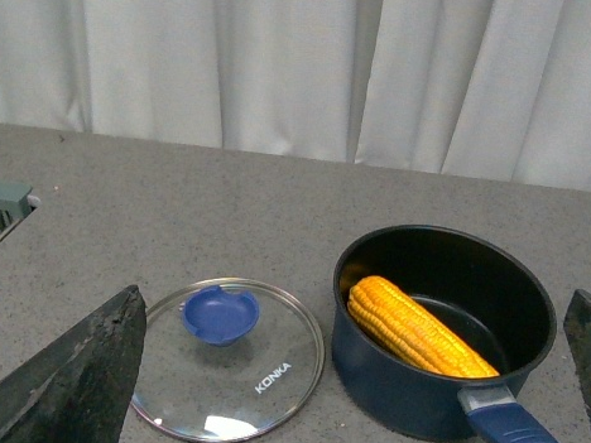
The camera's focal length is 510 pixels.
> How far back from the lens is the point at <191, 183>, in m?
Estimated at 0.663 m.
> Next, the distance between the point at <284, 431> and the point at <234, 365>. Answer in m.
They're about 0.073 m apart.
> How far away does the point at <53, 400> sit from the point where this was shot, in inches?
Somewhere near 2.8 in.
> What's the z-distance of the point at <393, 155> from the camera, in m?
The point at <393, 155> sits about 0.712 m away.
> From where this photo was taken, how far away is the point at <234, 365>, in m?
About 0.427 m from the camera.
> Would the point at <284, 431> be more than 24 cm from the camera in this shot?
Yes
